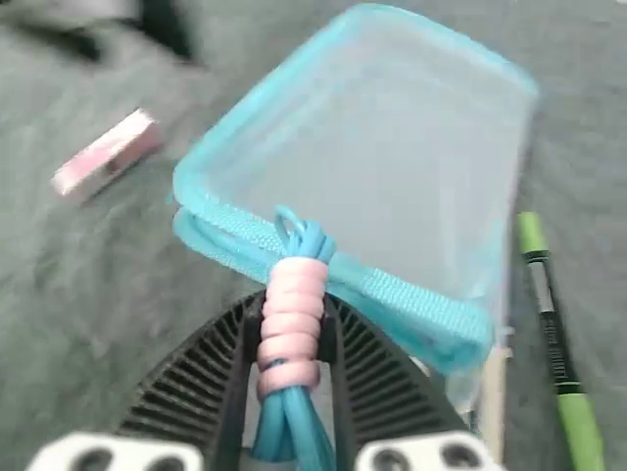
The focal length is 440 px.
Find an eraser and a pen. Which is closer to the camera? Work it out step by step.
Eraser: pixel (106, 154), depth: about 26.4 cm
Pen: pixel (554, 334), depth: about 22.6 cm
Depths: 22.6 < 26.4
Answer: pen
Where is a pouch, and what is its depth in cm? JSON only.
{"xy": [392, 167], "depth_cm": 26.7}
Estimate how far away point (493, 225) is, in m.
0.25
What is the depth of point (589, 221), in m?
0.26
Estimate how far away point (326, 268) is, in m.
0.14
